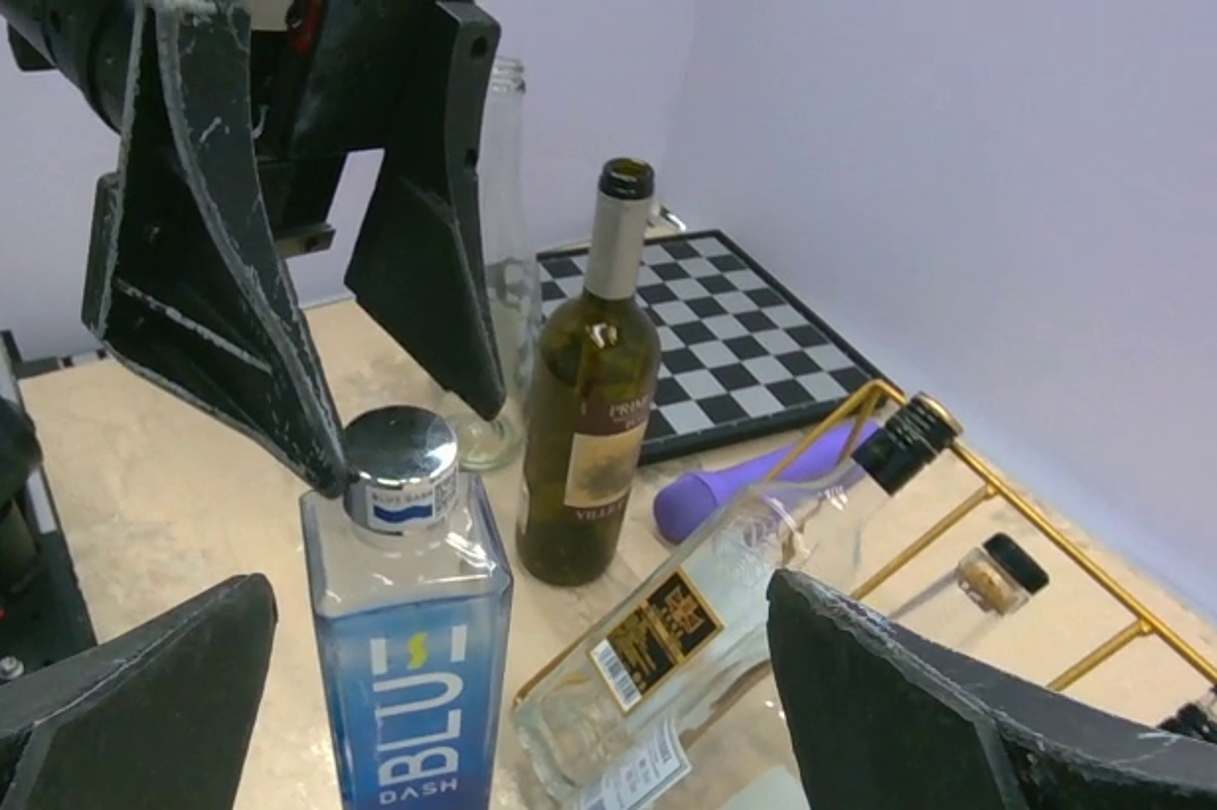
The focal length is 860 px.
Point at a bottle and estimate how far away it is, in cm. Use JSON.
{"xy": [411, 577], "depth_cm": 24.6}
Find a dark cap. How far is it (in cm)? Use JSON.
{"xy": [1004, 552], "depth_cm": 35.7}
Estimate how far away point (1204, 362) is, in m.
0.609
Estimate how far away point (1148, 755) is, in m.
0.070
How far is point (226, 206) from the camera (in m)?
0.197
